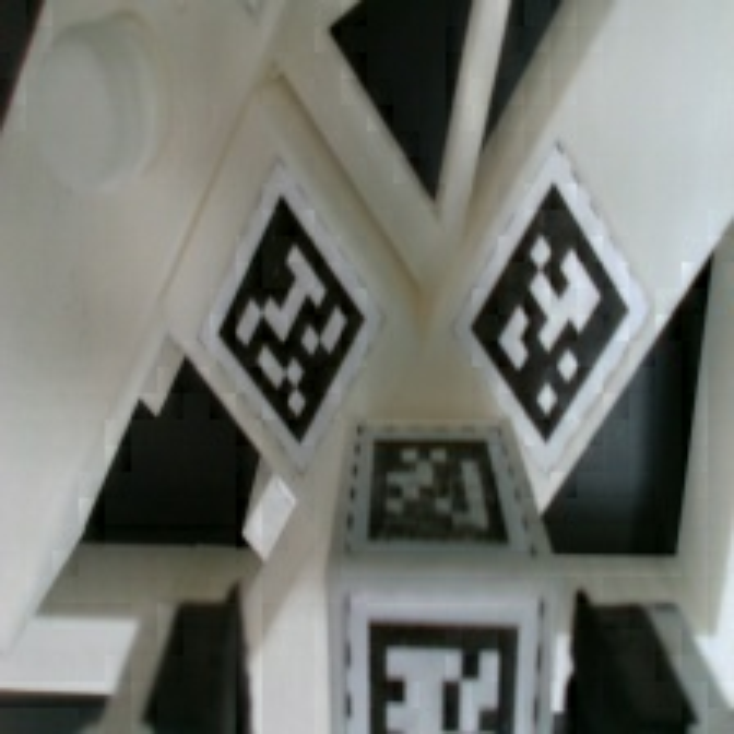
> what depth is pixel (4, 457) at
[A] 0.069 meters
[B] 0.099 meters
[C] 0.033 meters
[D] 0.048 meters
[B]
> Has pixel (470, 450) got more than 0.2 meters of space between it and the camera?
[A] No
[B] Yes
[A]
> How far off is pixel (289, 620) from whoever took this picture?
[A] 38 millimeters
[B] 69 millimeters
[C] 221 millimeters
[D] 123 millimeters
[D]
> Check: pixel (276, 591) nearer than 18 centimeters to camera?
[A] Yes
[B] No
[A]
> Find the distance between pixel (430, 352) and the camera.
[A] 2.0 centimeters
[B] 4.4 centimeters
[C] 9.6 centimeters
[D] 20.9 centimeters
[C]
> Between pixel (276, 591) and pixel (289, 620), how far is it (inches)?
0.2 inches.
